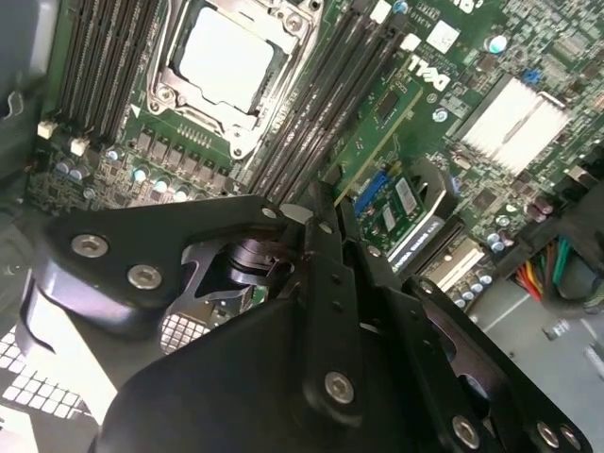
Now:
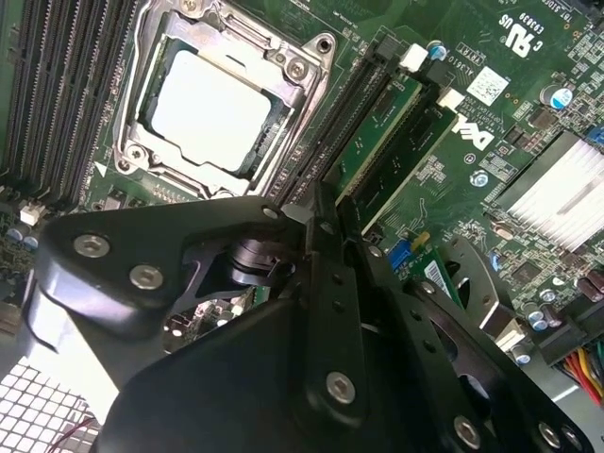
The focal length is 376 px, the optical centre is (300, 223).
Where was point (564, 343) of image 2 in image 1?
[516, 259]
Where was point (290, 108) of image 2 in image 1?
[288, 55]
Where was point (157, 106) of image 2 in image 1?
[183, 55]
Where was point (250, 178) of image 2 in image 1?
[257, 115]
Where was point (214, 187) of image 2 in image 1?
[228, 124]
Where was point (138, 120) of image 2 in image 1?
[168, 66]
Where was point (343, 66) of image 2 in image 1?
[329, 21]
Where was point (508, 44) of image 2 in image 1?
[456, 3]
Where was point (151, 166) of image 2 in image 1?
[177, 106]
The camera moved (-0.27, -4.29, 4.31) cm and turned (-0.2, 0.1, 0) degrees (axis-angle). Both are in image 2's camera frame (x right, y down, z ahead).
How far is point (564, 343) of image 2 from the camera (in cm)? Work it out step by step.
In image 1: (516, 259)
Lens distortion: small
Without the rotation = (516, 259) rotated by (0.2, -0.1, 0) degrees = (515, 258)
Parallax in y = 258 - 343 = -85 px
Pixels from centre = 258 - 223 = 35 px
Depth = (focal length * move down - pixels from centre * move ahead) / parallax = (376 * (-4.29) - 35 * 4.31) / (-85) = (-1613.04 - 150.85) / (-85) = -1763.89 / (-85) = 20.8 cm
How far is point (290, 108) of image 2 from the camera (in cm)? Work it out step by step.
In image 1: (288, 55)
Lens distortion: small
Without the rotation = (288, 55) rotated by (0.2, -0.1, 0) degrees = (287, 53)
Parallax in y = 53 - 108 = -55 px
Pixels from centre = 53 - 223 = -170 px
Depth = (focal length * move down - pixels from centre * move ahead) / parallax = (376 * (-4.29) - (-170) * 4.31) / (-55) = (-1613.04 - (-732.7)) / (-55) = -880.34 / (-55) = 16.0 cm
